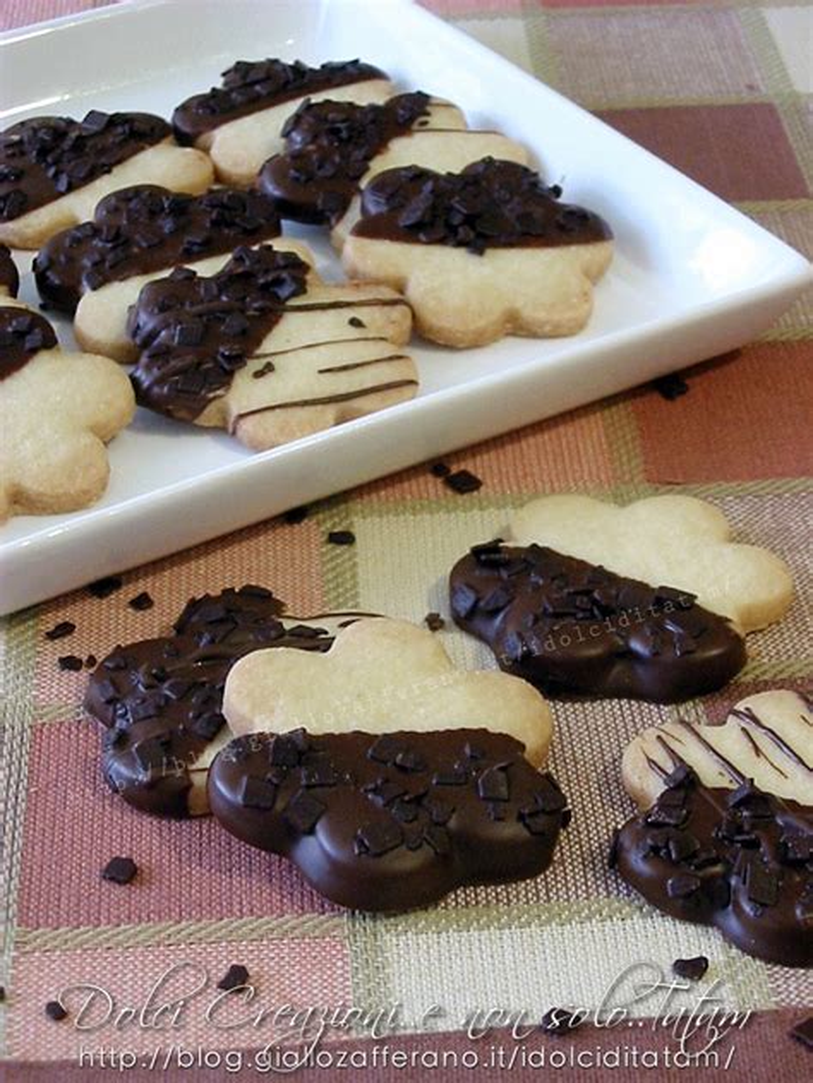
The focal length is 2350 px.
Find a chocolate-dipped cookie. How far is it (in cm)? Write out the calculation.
Position in the image: (391, 809)
Opposite edges: (210, 795), (566, 823)
Size in the image = √((566 − 210)² + (823 − 795)²) = 357 px
Actual size ≈ 6.3 cm
Depth = focal length × actual size / size in the image = 2350 × 6.3 / 357 = 41.5 cm
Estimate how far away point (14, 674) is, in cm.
46.3
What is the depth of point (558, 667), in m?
0.450
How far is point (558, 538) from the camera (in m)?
0.477
